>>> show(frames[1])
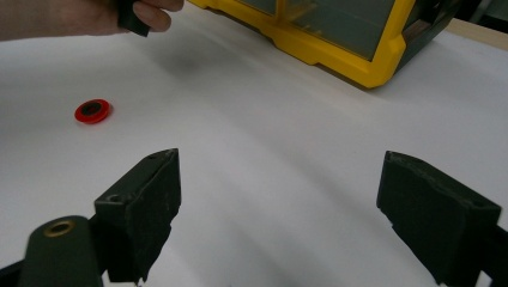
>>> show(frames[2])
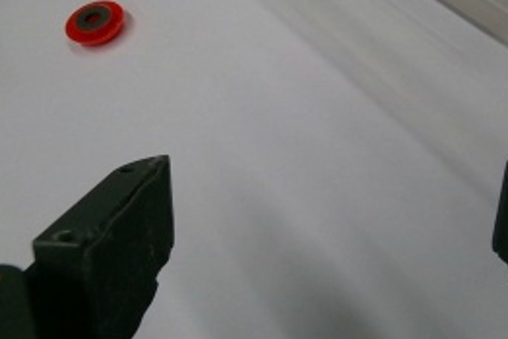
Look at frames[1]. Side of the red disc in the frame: left.
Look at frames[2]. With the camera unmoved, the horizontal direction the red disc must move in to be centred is right.
